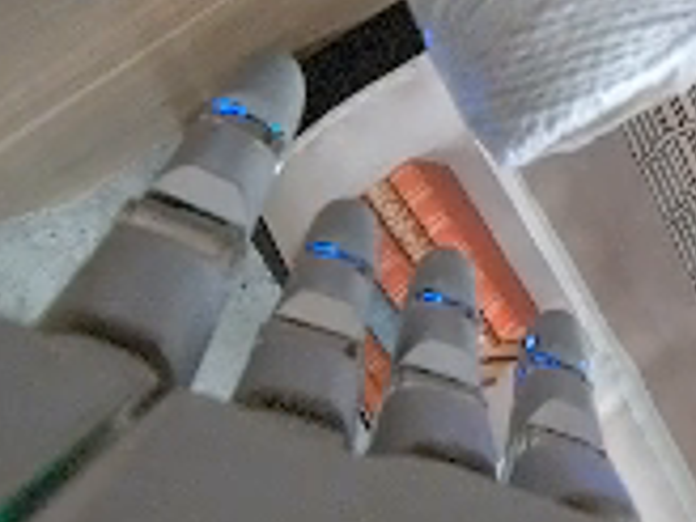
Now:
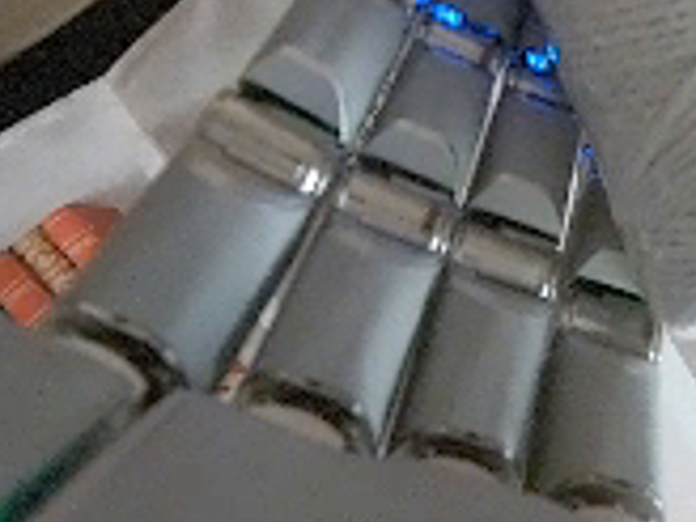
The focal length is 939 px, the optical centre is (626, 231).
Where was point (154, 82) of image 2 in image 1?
hidden
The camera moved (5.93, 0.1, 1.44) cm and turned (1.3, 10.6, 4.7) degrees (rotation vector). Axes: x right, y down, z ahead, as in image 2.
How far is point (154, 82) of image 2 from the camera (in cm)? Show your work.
Match in image 1: hidden, so can't triangulate
Depth by eye: about 45.7 cm
